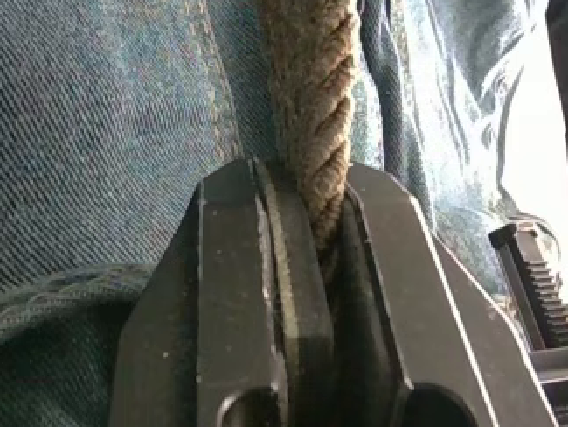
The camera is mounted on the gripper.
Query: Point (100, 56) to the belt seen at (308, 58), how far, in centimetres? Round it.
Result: The distance of point (100, 56) from the belt seen at (308, 58) is about 6 cm.
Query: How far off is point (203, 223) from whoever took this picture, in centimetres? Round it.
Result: Point (203, 223) has a depth from the camera of 7 cm.
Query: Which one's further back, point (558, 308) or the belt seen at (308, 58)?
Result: Between the belt seen at (308, 58) and point (558, 308), the one that lies farther from the camera is point (558, 308).
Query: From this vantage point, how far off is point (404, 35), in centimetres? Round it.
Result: The depth of point (404, 35) is 26 cm.
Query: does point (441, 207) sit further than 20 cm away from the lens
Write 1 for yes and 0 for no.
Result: 1
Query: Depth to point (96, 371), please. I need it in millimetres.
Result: The estimated depth of point (96, 371) from the camera is 105 mm.
